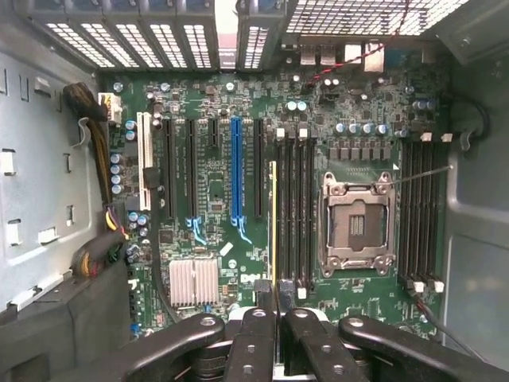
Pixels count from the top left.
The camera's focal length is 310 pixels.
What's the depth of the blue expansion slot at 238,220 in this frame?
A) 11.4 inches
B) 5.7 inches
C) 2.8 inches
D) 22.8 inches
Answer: A
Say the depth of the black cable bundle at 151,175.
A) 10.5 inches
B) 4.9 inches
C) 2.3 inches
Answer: A
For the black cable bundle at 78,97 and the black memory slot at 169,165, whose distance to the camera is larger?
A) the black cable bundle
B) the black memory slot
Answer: B
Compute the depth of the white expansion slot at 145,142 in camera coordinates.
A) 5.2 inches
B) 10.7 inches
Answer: B
